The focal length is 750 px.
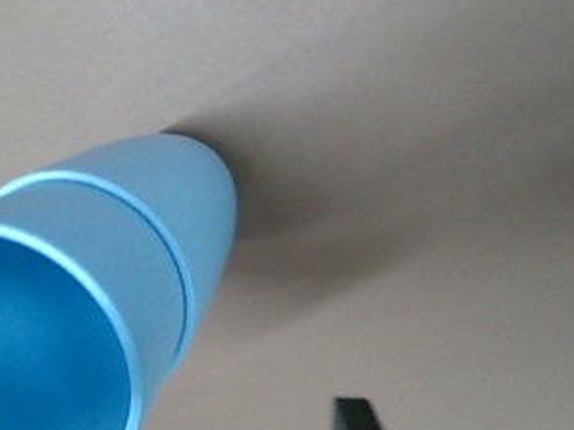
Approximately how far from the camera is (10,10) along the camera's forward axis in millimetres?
314

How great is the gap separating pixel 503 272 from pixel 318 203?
8.0 centimetres

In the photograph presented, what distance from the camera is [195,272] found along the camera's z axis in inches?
8.57

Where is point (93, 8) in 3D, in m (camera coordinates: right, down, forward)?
(-0.083, -0.089, 0.308)

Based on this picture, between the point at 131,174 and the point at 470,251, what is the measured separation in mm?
157

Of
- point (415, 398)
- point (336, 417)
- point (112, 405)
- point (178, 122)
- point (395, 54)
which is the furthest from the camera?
point (415, 398)

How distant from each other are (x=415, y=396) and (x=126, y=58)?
0.635 feet

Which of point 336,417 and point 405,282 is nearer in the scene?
point 336,417

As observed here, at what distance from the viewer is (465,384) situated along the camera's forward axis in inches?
13.22

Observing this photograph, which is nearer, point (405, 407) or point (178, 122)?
point (178, 122)

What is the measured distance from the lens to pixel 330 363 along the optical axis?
0.34 m

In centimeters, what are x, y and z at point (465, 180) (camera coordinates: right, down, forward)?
(7.1, -1.4, 30.9)

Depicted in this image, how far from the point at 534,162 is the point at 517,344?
7.8 centimetres

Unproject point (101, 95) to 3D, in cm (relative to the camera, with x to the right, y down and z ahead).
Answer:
(-8.2, -5.3, 32.0)

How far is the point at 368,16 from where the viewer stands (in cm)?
29.4

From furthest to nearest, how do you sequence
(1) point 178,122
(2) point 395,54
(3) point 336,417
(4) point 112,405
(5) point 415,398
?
(5) point 415,398, (1) point 178,122, (2) point 395,54, (4) point 112,405, (3) point 336,417

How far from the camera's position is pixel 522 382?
0.33 meters

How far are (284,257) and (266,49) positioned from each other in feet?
0.30

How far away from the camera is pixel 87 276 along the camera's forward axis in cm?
15.5

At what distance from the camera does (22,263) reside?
21.9 centimetres

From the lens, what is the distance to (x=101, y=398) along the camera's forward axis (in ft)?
0.66

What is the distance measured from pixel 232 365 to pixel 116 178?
0.16 metres

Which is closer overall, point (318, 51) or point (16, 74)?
point (318, 51)
